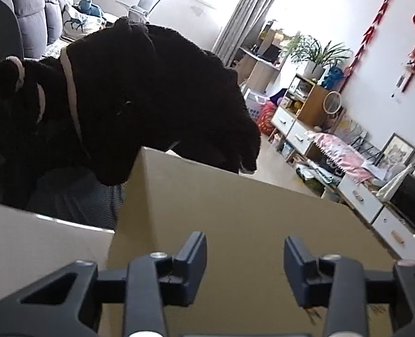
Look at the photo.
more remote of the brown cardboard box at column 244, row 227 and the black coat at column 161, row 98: the black coat
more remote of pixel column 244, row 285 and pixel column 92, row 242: pixel column 92, row 242
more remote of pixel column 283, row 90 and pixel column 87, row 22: pixel column 283, row 90
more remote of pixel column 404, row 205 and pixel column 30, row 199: pixel column 404, row 205
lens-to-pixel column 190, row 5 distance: 431.5 centimetres
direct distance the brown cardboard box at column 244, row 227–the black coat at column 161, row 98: 64.5 centimetres
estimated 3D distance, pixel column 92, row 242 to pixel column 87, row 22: 272.6 centimetres
